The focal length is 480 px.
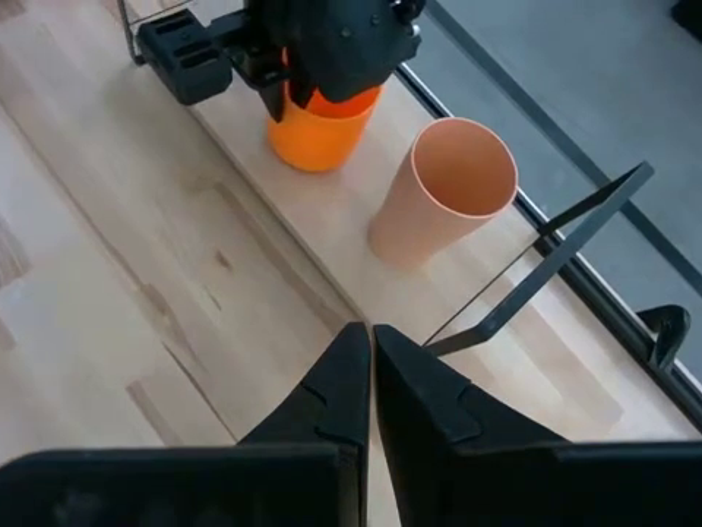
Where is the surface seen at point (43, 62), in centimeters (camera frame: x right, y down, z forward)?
(-30.5, -19.9, 45.7)

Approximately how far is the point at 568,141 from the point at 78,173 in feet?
5.664

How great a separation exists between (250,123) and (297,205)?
91 mm

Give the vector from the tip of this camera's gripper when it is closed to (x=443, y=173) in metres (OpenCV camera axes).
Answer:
(0.063, -0.086, 0.255)

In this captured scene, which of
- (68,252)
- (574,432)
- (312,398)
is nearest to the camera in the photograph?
(312,398)

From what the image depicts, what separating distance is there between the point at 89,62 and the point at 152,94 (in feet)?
0.232

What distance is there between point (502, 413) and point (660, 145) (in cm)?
219.5

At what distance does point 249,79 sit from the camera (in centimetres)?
29.6

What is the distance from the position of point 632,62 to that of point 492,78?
699 mm

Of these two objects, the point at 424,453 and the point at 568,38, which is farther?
the point at 568,38

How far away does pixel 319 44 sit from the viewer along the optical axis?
25.6 cm

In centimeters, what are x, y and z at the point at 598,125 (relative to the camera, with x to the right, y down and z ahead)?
(93.8, -52.5, 182.4)

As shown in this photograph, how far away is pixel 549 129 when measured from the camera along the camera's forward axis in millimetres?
1755

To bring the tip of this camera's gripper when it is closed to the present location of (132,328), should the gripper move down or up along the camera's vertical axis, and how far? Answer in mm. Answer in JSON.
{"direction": "down", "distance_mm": 37}

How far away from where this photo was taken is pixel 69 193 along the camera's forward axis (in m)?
0.420

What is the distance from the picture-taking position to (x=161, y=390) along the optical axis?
38.5 cm

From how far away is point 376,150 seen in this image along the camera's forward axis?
46.1 centimetres

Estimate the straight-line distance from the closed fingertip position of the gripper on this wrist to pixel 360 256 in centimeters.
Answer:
31.2

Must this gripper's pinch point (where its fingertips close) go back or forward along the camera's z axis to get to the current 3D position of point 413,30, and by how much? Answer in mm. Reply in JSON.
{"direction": "forward", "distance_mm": 154}

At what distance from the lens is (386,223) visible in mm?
381

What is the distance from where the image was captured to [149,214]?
0.432 metres

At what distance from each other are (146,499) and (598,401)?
1.739 feet

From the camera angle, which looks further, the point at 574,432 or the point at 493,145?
the point at 574,432

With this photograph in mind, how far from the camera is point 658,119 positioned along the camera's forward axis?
6.277ft

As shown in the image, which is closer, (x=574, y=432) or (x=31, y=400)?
(x=31, y=400)

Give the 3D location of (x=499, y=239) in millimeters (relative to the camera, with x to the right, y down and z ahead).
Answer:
(142, -23, 461)

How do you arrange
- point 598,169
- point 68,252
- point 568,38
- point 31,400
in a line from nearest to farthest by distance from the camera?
point 31,400 < point 68,252 < point 598,169 < point 568,38
